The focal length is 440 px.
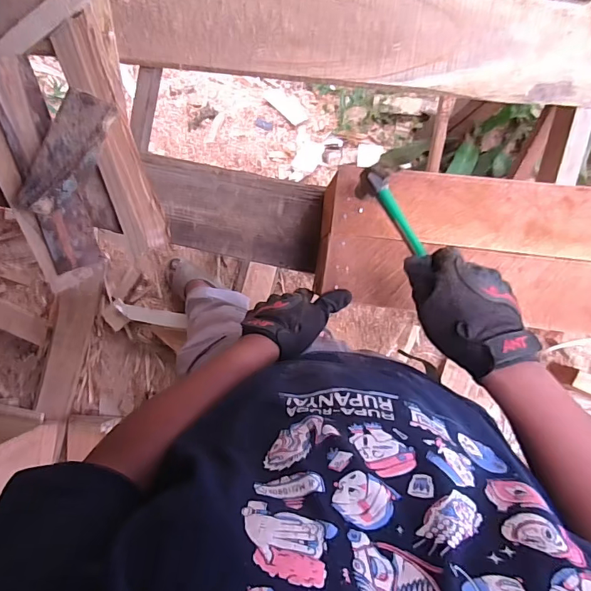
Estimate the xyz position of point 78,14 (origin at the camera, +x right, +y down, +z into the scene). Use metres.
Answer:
(-0.379, -0.487, 0.725)

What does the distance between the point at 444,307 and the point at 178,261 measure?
107.8cm

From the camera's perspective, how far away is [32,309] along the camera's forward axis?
1388mm

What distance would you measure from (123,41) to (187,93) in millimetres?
1050

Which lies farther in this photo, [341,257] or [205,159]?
[205,159]

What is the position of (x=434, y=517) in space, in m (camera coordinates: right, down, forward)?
(0.077, 0.128, 0.261)

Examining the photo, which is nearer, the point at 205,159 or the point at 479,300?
the point at 479,300

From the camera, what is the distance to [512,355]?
16.89 inches

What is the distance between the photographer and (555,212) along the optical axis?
613mm

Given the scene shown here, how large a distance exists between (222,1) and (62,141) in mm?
377

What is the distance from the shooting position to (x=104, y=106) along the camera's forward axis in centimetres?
71.2

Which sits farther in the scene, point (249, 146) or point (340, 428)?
point (249, 146)

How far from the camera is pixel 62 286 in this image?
74.5cm

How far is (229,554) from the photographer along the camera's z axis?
211 millimetres

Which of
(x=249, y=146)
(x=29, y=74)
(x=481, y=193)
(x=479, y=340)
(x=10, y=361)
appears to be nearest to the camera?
(x=479, y=340)

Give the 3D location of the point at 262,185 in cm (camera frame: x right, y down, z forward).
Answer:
(-6.3, -19.6, 78.7)

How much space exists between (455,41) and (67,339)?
1.275 metres

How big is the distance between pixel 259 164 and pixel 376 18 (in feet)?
2.638

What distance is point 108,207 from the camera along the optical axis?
0.769 metres

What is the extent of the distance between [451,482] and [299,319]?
0.300m

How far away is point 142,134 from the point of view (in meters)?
0.822

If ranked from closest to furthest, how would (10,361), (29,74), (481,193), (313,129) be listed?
(481,193) → (29,74) → (10,361) → (313,129)

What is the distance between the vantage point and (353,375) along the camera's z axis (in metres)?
0.419
